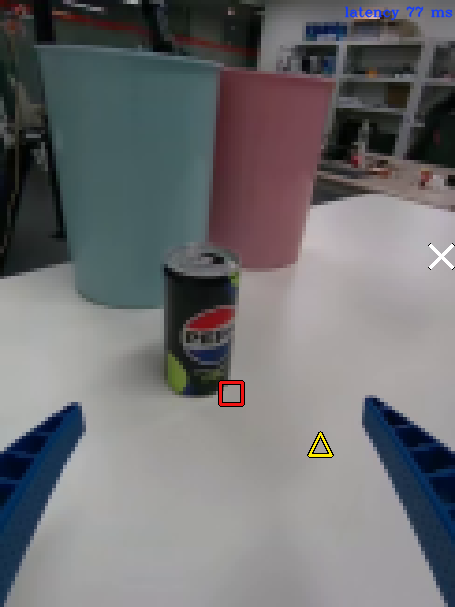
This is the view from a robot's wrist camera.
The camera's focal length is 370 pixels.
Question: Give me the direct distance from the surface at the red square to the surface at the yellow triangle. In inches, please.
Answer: 2.9

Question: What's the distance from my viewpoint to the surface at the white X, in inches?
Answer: 23.1

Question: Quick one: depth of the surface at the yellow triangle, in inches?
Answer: 9.7

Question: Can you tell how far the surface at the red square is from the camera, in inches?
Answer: 11.2

